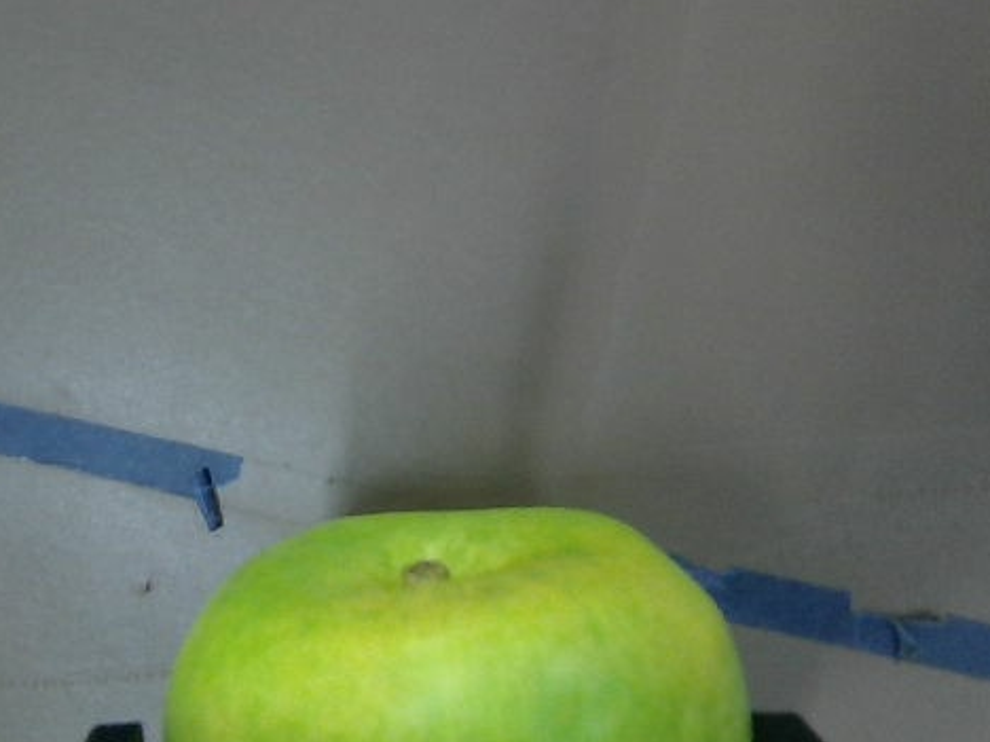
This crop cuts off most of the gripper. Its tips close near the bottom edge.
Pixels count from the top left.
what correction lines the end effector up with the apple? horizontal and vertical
0 mm right / 21 mm up.
